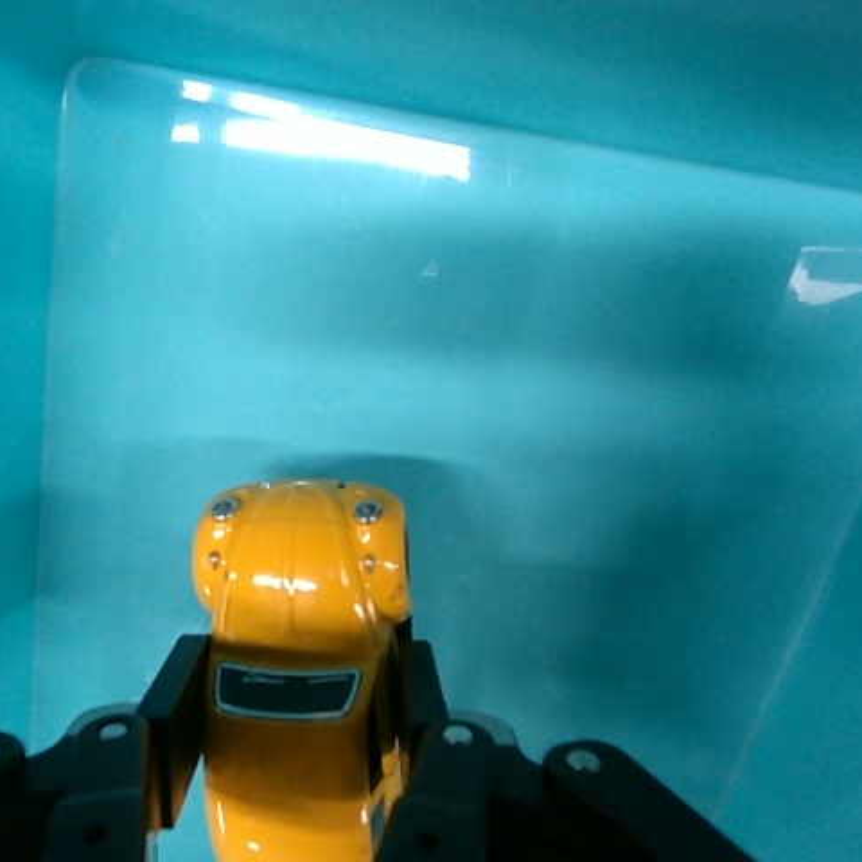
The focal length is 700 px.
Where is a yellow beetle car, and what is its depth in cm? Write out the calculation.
Position in the image: (299, 561)
Edges: (209, 670), (390, 670)
Apparent size = 390 - 209 = 181 px
Real size ≈ 3.7 cm
Depth = focal length · real size / apparent size = 700 · 3.7 / 181 = 14.3 cm
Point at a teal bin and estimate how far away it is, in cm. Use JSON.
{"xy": [550, 270], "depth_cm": 17.4}
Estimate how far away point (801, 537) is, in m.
0.183
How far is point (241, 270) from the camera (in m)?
0.185
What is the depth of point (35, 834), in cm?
10.5
